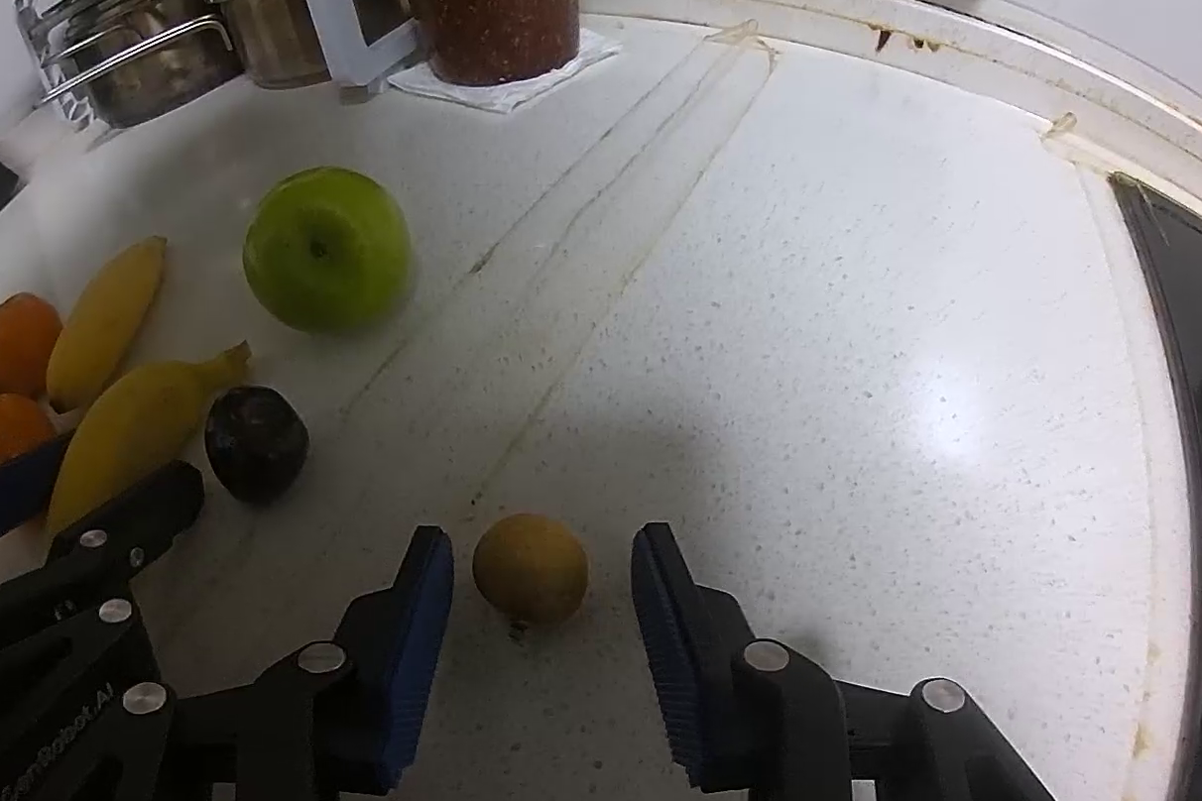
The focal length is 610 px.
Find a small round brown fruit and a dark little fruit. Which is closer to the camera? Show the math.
Small round brown fruit: pixel (529, 564), depth ≈ 11.5 cm
Dark little fruit: pixel (259, 443), depth ≈ 13.9 cm
Comparison: 11.5 < 13.9
Closer to the camera: small round brown fruit
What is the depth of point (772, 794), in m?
0.052
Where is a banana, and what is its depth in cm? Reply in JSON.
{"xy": [143, 420], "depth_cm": 15.0}
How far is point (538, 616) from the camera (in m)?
0.114
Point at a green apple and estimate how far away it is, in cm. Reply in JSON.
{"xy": [324, 242], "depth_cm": 16.0}
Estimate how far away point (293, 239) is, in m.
0.159
